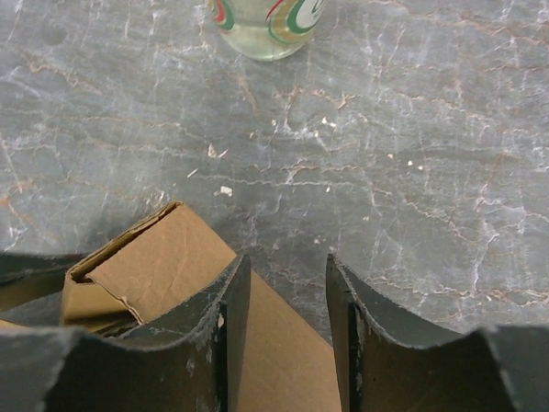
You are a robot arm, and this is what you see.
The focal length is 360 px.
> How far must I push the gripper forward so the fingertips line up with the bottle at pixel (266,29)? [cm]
9.9
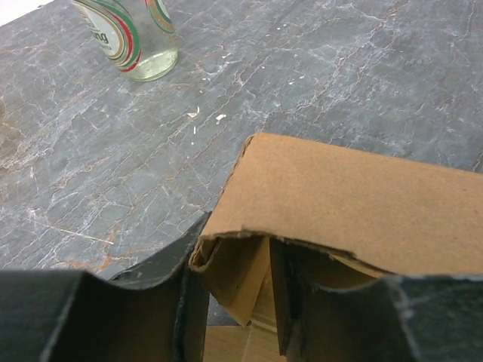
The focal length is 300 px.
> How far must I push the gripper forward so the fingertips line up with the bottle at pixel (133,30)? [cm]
15.6
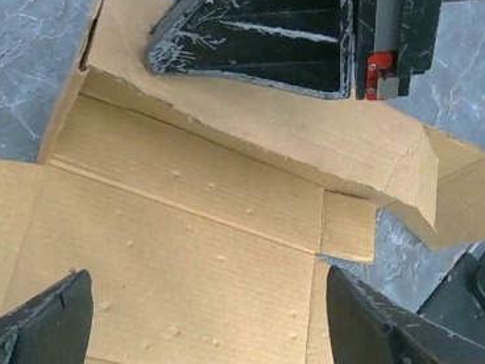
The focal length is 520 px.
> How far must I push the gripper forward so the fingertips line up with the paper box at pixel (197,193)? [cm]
12.5
